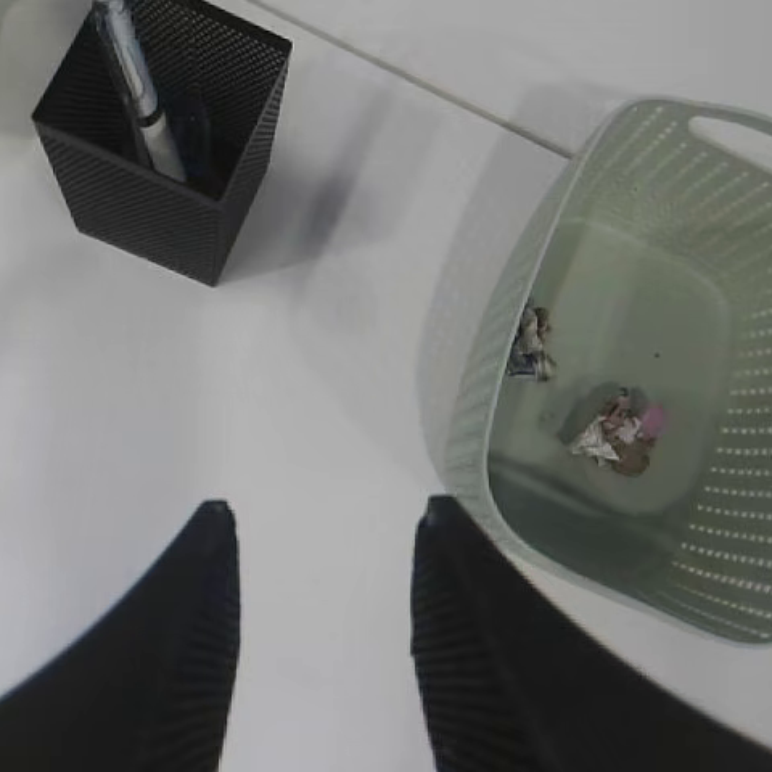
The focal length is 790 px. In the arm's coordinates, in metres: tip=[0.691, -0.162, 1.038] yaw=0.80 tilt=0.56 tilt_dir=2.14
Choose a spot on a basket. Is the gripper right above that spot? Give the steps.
Basket: at (676, 354)
Spot straight below the gripper: (236, 471)
Gap right in the picture ≈ 0.226 m
Gap up in the picture ≈ 0.058 m
Picture right, in the arm's axes = (cos(yaw), sin(yaw)) = (cos(0.80), sin(0.80)) = (0.697, 0.717)
Picture up, in the arm's axes = (-sin(yaw), cos(yaw)) = (-0.717, 0.697)
Move = gap right × picture right + gap up × picture up = 0.226 × (0.697, 0.717) + 0.058 × (-0.717, 0.697) = (0.116, 0.202) m
New position = tip + move = (0.691, -0.162) + (0.116, 0.202) = (0.807, 0.040) m
Distance to move = √(0.116² + 0.202²) = 0.233 m
Lined up (within 0.02 m)? 0.233 ≥ 0.02, so no
